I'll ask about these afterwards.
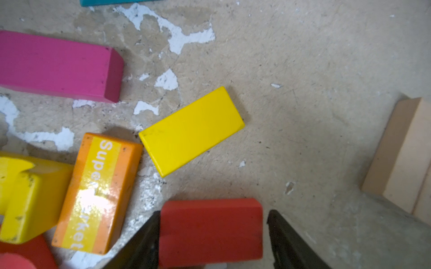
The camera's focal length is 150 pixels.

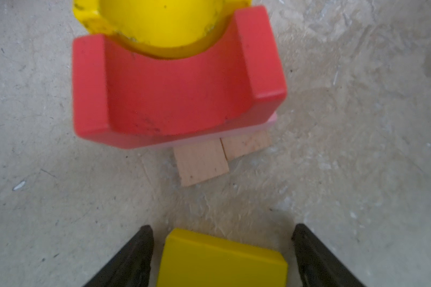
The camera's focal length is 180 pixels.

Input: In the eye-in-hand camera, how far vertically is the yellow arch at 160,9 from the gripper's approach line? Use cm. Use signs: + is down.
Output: -10
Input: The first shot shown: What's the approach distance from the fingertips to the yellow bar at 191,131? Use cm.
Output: 2
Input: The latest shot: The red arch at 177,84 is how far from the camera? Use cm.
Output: 7
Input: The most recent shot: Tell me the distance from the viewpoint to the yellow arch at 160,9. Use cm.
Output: 7
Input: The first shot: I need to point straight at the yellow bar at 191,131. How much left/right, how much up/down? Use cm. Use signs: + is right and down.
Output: [-1, -5]
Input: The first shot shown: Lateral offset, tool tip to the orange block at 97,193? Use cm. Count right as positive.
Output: -6
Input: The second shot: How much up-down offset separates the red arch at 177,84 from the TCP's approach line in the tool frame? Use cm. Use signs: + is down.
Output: -7
